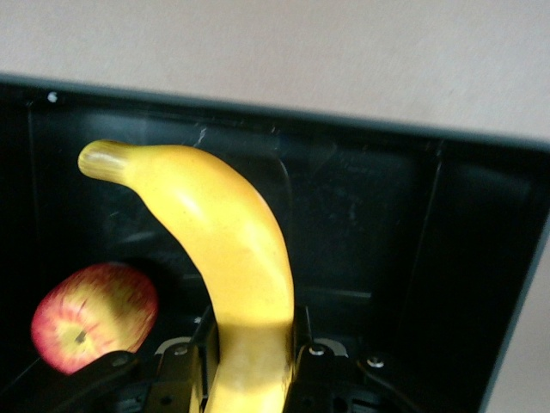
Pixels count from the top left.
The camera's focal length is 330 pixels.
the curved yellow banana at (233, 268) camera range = 12.7cm
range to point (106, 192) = 25.2cm
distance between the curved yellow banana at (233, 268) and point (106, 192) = 17.3cm
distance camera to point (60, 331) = 20.8cm
